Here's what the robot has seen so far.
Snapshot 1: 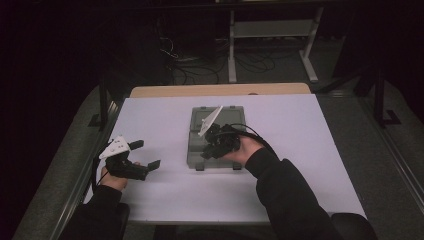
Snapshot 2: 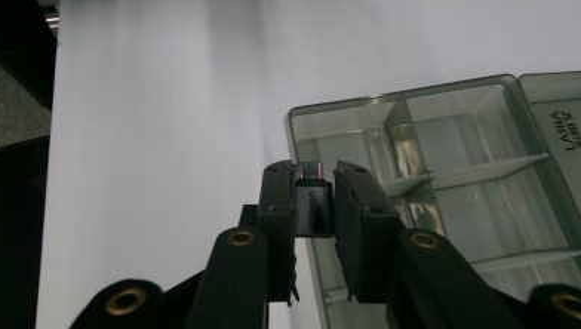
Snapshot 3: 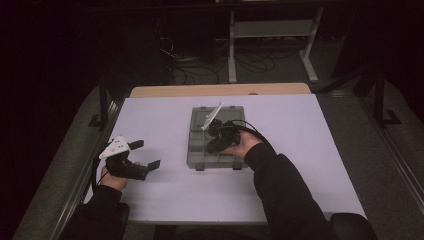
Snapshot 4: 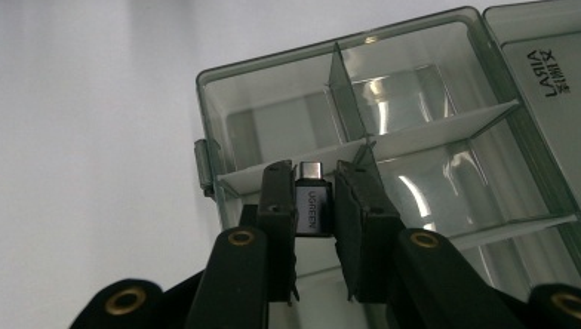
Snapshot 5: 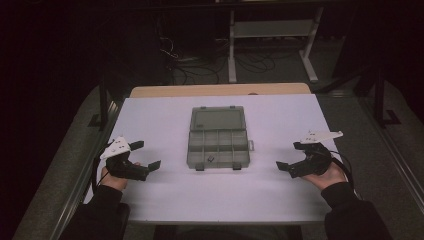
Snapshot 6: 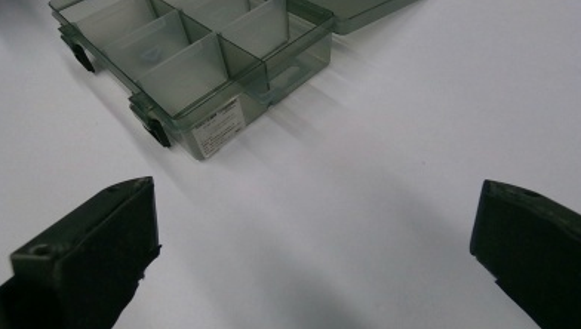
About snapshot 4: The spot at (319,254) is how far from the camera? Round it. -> 16 centimetres
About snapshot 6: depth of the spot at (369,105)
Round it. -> 22 centimetres
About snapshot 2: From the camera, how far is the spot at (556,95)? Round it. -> 20 centimetres
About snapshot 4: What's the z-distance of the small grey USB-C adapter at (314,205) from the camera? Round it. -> 9 centimetres
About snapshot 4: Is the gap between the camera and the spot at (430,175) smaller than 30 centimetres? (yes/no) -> yes
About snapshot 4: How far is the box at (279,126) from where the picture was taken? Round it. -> 18 centimetres
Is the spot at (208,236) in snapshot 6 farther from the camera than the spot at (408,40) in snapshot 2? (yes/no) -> no
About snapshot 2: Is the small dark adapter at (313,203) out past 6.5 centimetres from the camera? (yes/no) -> yes
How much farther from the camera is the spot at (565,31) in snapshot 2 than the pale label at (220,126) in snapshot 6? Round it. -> 5 centimetres
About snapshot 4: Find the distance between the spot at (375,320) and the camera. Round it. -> 15 centimetres
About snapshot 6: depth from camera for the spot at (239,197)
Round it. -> 19 centimetres
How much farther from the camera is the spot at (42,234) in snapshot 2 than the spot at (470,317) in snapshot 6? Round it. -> 7 centimetres
